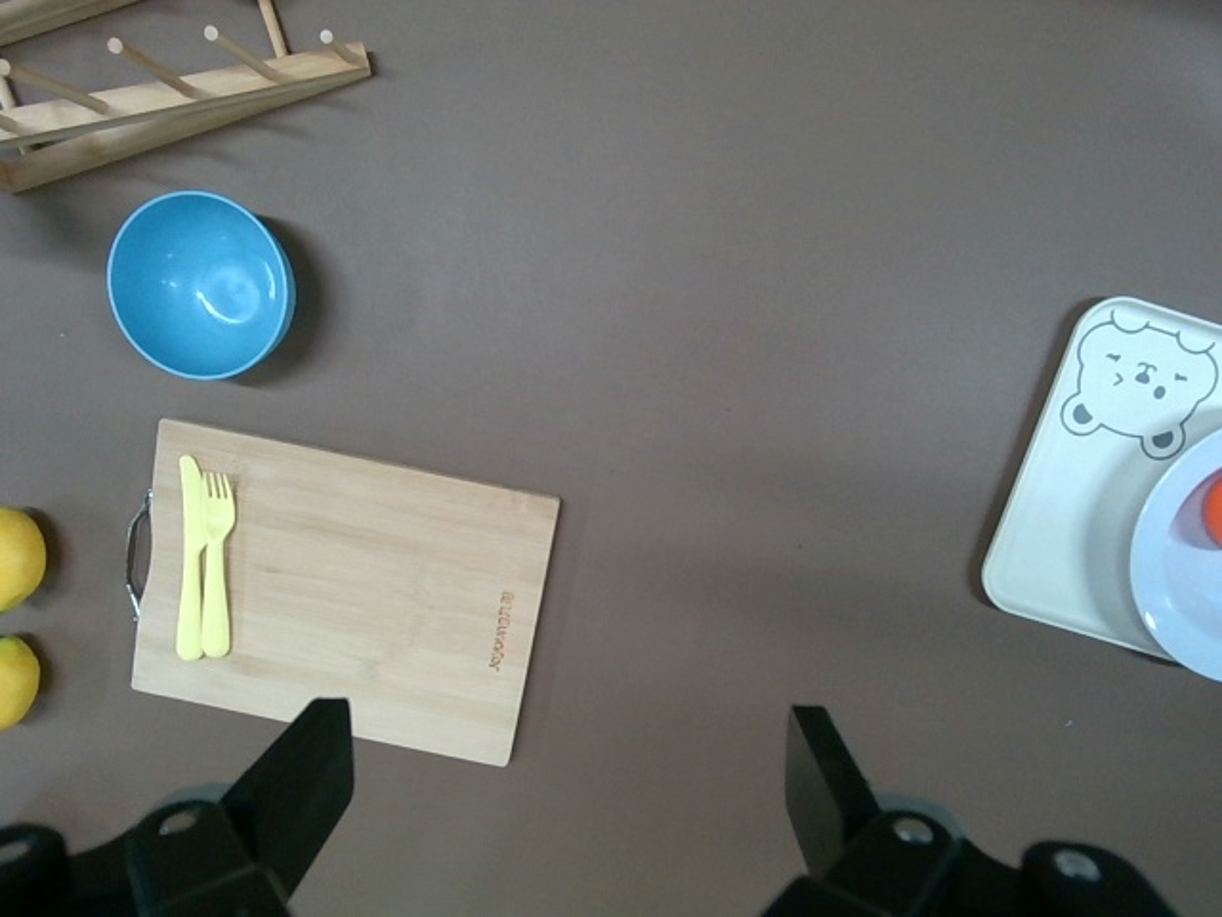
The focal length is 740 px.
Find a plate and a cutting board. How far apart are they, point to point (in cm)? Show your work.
Plate: at (1173, 558), depth ≈ 60.7 cm
Cutting board: at (388, 581), depth ≈ 60.9 cm
Gap across the image ≈ 64.9 cm
Depth gap = 60.9 − 60.7 = 0.2 cm
Straight-line distance = √(gap across the image² + depth gap²) = √(64.9² + 0.2²) = 64.9 cm
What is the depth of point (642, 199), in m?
0.577
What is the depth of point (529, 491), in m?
0.609
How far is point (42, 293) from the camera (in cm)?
59.4
